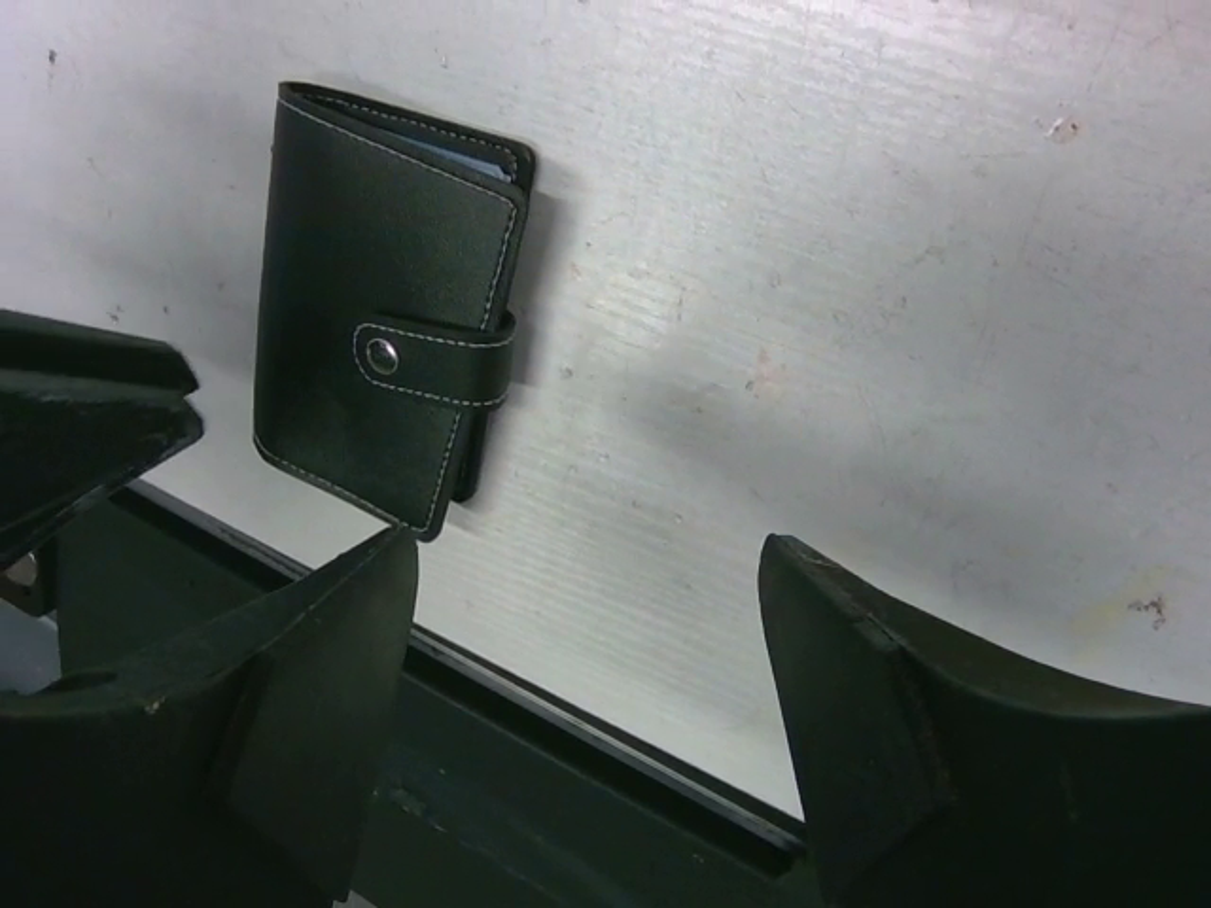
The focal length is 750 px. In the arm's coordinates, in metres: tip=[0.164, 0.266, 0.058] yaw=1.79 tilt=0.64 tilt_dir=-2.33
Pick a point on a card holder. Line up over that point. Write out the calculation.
Card holder: at (398, 207)
Where the gripper would land: (672, 454)
Offset right in the picture ≈ -0.065 m
Offset up in the picture ≈ 0.063 m
Picture right, in the arm's axes = (cos(yaw), sin(yaw)) = (cos(1.79), sin(1.79)) = (-0.217, 0.976)
Picture up, in the arm's axes = (-sin(yaw), cos(yaw)) = (-0.976, -0.217)
Move = offset right × picture right + offset up × picture up = -0.065 × (-0.217, 0.976) + 0.063 × (-0.976, -0.217) = (-0.047, -0.077) m
Goal = tip + move = (0.164, 0.266) + (-0.047, -0.077) = (0.117, 0.189) m
Length of the move = √((-0.047)² + (-0.077)²) = 0.090 m
Lined up already (within 0.02 m)? 0.090 ≥ 0.02, so no
